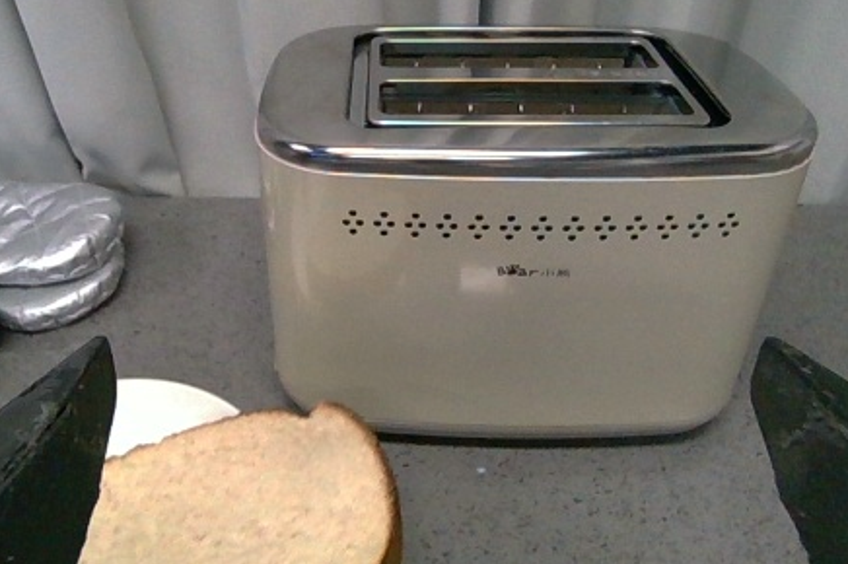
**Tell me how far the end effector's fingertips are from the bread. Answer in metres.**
0.228 m

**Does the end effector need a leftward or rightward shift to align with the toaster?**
right

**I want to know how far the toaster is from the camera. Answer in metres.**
0.333 m

